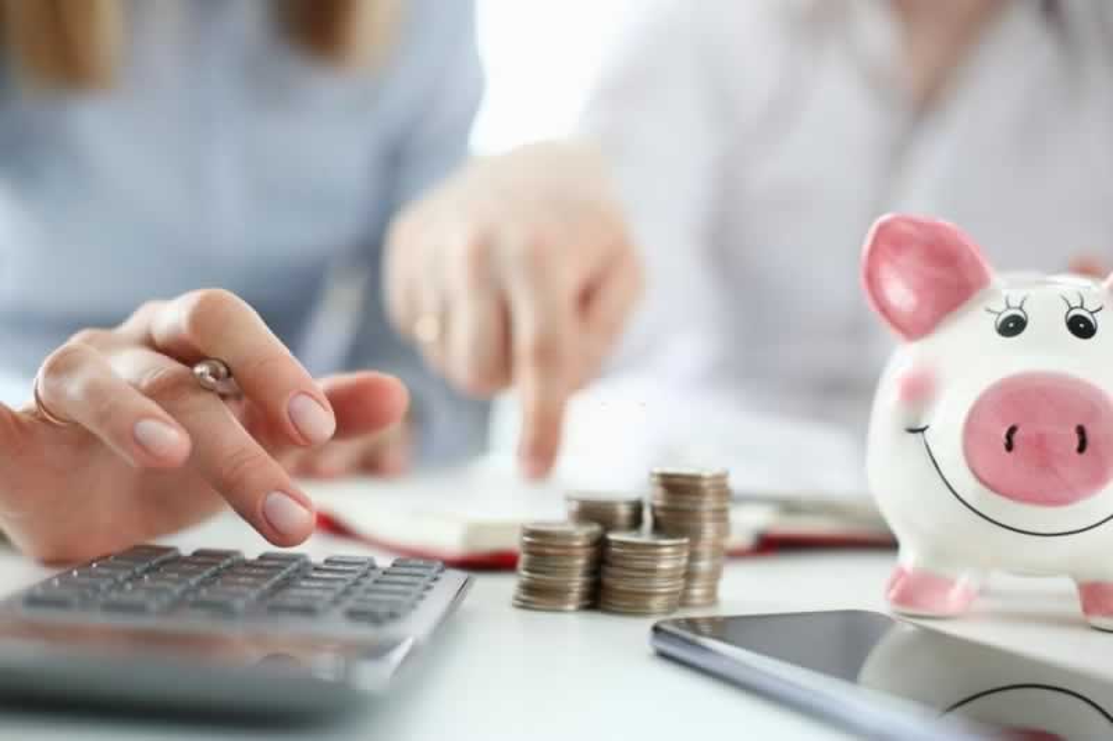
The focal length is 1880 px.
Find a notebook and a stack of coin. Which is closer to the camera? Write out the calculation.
Notebook: pixel (505, 503), depth ≈ 70.3 cm
Stack of coin: pixel (694, 523), depth ≈ 54.8 cm
Depths: 54.8 < 70.3
Closer to the camera: stack of coin
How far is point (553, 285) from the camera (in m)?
0.761
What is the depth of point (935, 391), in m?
0.531
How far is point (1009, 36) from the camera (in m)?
1.040
